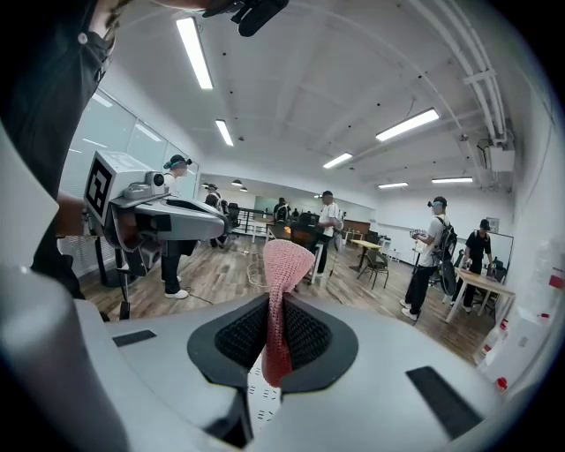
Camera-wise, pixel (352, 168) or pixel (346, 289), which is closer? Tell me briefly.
Closer: pixel (346, 289)
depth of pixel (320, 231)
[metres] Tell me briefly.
Estimated at 1.89 metres.
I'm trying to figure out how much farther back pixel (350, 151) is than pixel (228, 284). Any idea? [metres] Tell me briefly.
I'd say 1.96 metres.
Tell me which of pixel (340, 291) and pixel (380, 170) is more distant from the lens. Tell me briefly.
Pixel (380, 170) sits farther back.
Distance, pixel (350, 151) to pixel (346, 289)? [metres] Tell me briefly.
Best guess: 4.05 metres.
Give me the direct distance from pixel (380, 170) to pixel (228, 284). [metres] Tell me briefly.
roughly 5.71 metres
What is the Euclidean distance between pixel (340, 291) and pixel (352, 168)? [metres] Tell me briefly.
Estimated: 3.59 metres.
